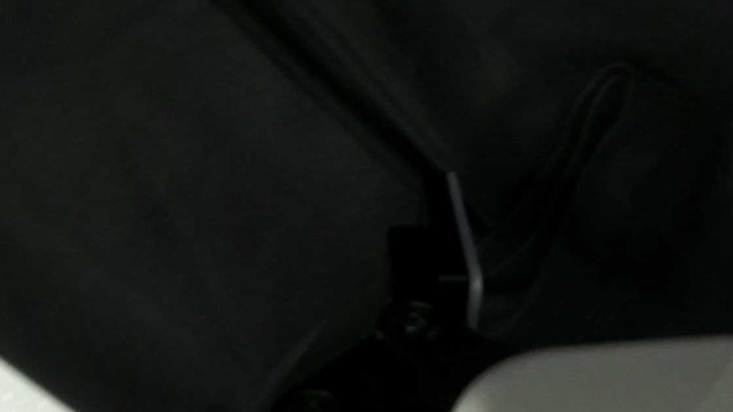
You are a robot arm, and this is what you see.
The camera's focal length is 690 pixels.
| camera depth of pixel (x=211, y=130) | 17.3 cm |
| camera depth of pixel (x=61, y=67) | 16.2 cm |
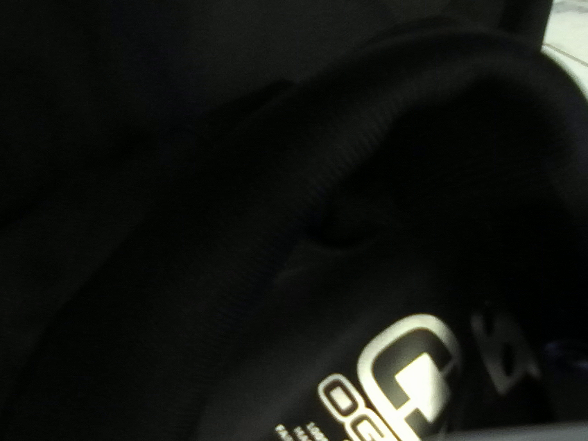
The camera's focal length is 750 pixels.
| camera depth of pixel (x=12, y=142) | 22.6 cm |
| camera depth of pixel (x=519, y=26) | 29.3 cm |
